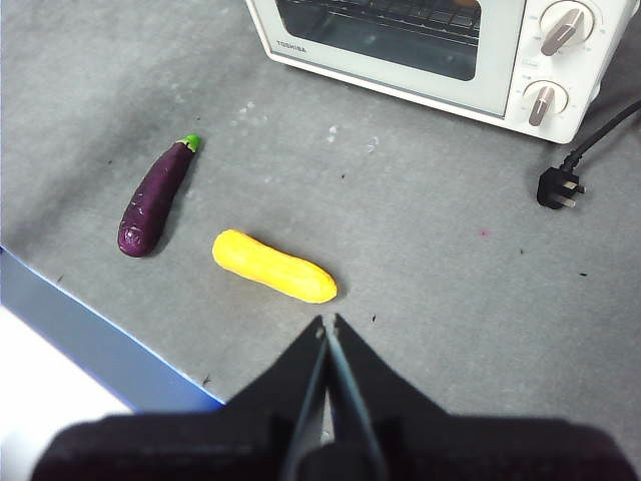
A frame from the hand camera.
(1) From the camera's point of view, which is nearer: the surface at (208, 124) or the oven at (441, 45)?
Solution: The oven at (441, 45)
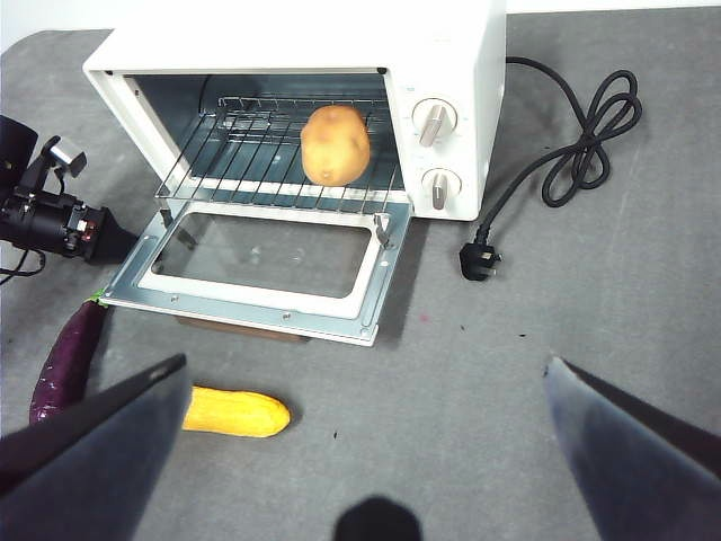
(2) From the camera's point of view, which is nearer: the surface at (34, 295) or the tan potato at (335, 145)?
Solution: The tan potato at (335, 145)
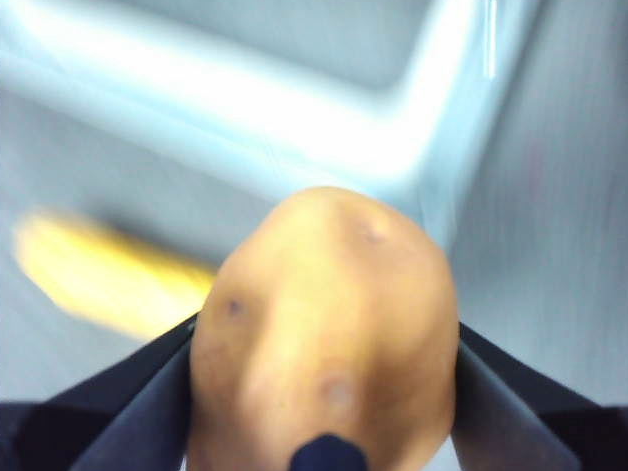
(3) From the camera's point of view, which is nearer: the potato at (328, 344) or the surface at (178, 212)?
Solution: The potato at (328, 344)
